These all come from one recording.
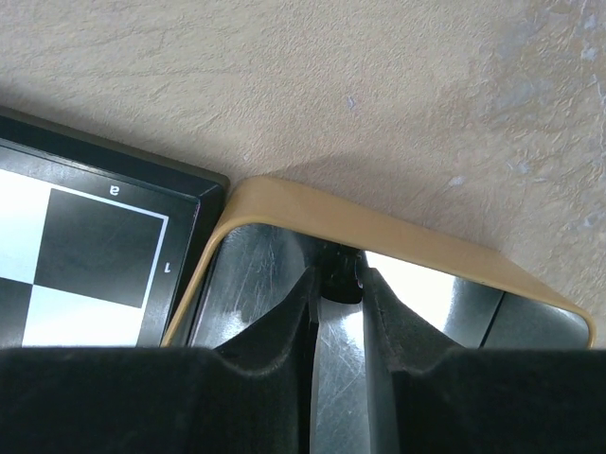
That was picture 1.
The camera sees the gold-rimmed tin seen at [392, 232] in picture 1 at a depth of 0.130 metres.
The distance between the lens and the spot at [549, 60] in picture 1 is 0.138 metres.
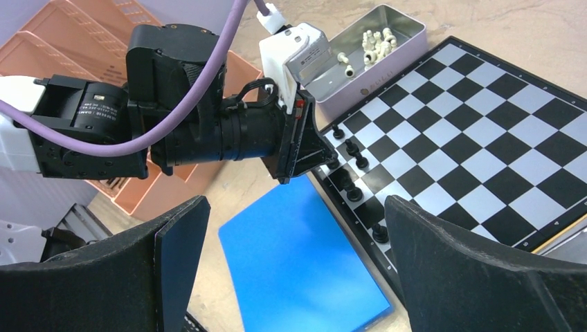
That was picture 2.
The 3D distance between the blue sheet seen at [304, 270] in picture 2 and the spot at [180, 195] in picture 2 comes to 0.245 metres.
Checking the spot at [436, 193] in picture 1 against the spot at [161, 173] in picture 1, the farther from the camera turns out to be the spot at [436, 193] in picture 1.
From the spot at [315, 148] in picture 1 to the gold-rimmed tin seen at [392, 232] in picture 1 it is 0.040 metres.
